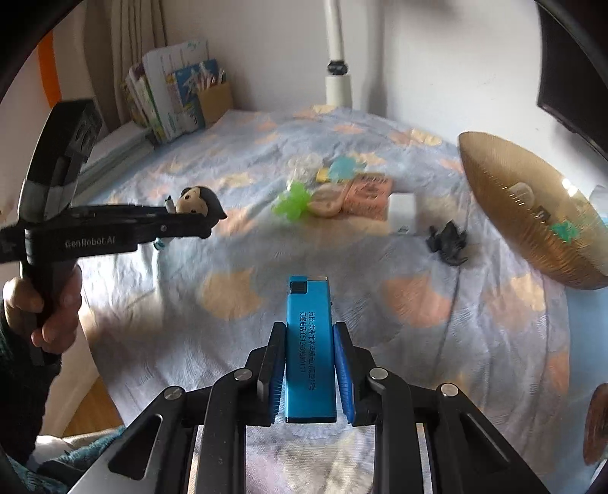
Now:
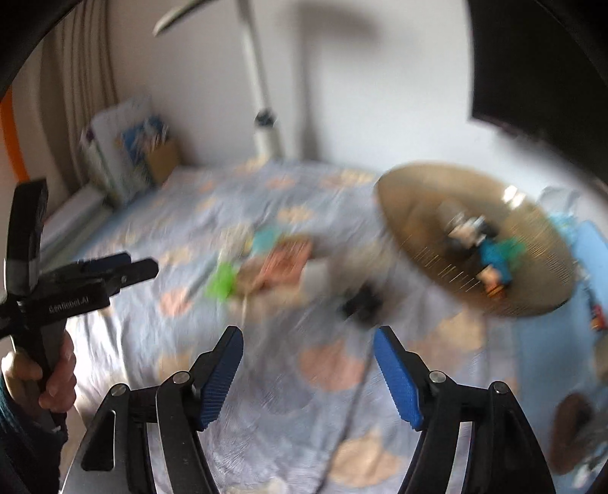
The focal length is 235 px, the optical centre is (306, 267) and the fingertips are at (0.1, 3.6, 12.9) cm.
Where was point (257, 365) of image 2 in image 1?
[336, 288]
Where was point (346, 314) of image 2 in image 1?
[430, 250]
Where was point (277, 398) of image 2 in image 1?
[360, 327]
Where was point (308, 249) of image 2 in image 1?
[389, 185]
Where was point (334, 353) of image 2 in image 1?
[420, 286]
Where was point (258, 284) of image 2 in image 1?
[337, 206]
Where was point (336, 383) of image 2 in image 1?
[423, 318]
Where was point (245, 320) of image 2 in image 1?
[320, 241]
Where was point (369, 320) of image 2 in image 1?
[453, 260]
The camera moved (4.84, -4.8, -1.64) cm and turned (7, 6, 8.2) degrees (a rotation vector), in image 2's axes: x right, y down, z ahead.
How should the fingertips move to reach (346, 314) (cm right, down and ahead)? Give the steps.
Same point in image 1: (430, 250)
Lens distortion: too large to triangulate
Depth by eye ≈ 19.8 cm
Right of the camera ≈ 3.5 cm
Down from the camera ≈ 4.1 cm
From the fingertips = (right, down, depth) - fingertips = (3.5, 4.1, 19.8) - (0.1, 3.6, 12.9) = (3.4, 0.5, 6.9) cm
Is that point where the fingertips would close? no
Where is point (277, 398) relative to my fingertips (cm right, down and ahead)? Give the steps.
Same point in image 1: (360, 327)
Lens distortion: too large to triangulate
Depth by eye ≈ 16.0 cm
Right of the camera ≈ -2.2 cm
Down from the camera ≈ 10.1 cm
From the fingertips = (right, down, depth) - fingertips = (-2.2, 10.1, 16.0) - (0.1, 3.6, 12.9) = (-2.3, 6.5, 3.1) cm
Is that point where the fingertips would close? no
